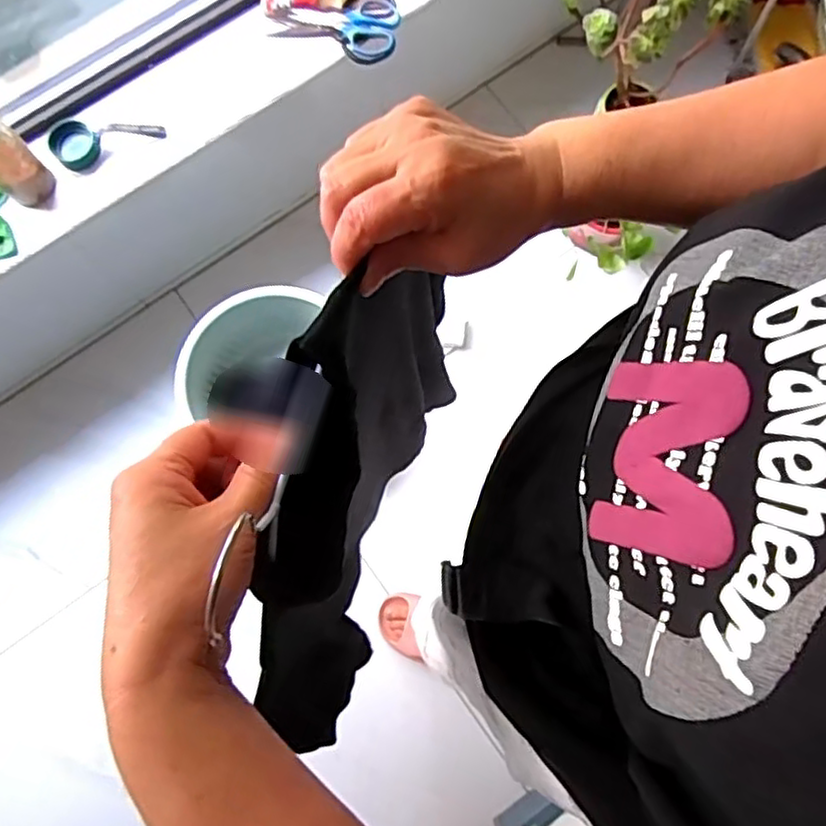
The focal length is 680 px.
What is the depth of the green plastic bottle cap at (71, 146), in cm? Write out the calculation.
Edges: (48, 146), (100, 146)
Physical size across the line of sight ≈ 8.4 cm
Size in the image = 100 - 48 = 52 px
Distance = focal length * physical size / size in the image = 680 * 8.4 / 52 = 109.8 cm
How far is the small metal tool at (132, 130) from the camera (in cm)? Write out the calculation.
Edges: (101, 128), (166, 133)
Physical size across the line of sight ≈ 10.6 cm
Size in the image = sqrt((166 - 101)^2 + (133 - 128)^2) = 65 px
Distance = focal length * physical size / size in the image = 680 * 10.6 / 65 = 110.9 cm
